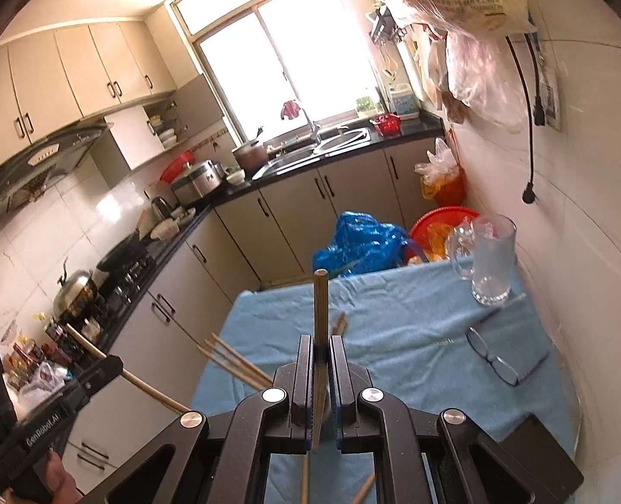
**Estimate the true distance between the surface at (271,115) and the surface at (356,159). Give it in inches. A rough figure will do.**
about 36in

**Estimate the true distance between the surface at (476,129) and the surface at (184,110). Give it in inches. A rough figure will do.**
about 78in

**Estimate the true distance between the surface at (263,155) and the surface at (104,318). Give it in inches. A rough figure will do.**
about 57in

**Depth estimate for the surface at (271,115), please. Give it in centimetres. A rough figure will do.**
about 181cm

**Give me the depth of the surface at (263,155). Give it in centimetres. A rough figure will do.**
about 178cm

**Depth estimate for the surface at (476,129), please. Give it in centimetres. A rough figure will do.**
about 69cm

